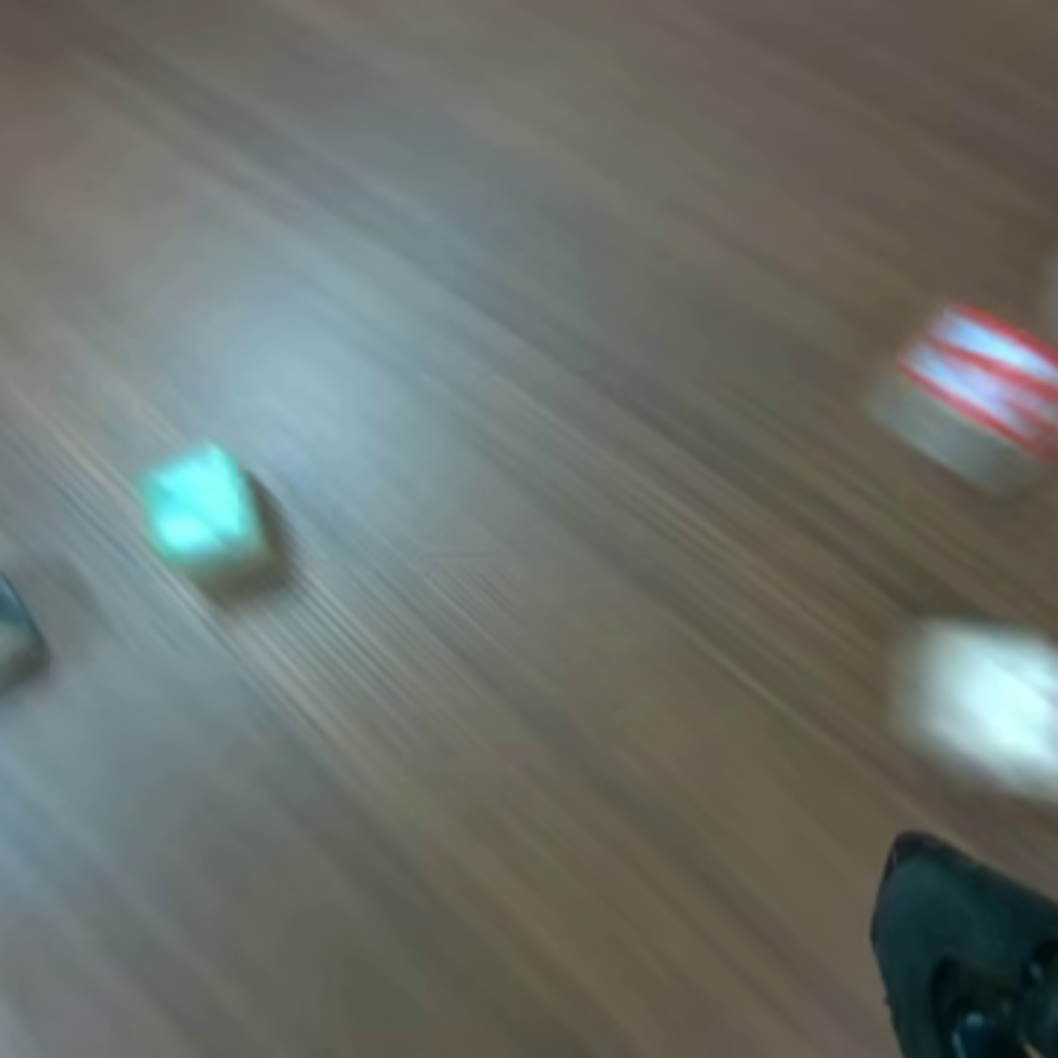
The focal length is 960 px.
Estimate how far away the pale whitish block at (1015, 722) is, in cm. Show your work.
Actual size ≈ 4.0 cm
Edges: (999, 789), (1037, 635)
Apparent size = √((1037 − 999)² + (789 − 635)²) = 159 px
Depth = focal length × actual size / apparent size = 960 × 4.0 / 159 = 24.2 cm
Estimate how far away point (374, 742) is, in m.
0.286
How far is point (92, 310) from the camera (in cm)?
34.2
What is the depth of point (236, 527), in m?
0.277
